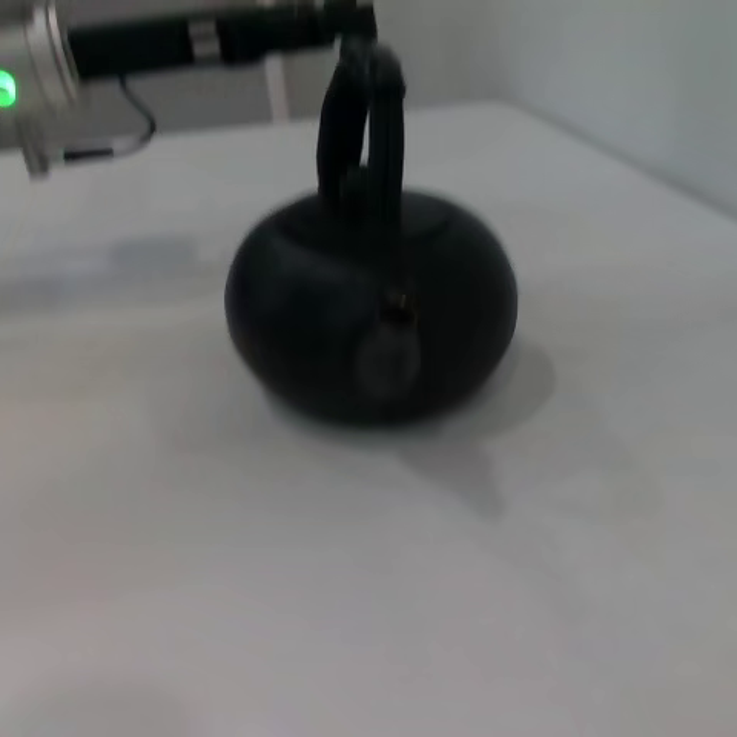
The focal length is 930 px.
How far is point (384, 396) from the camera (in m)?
0.365
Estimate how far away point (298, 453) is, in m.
0.388
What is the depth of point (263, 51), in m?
0.447
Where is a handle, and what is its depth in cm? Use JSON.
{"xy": [369, 83], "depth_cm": 34.7}
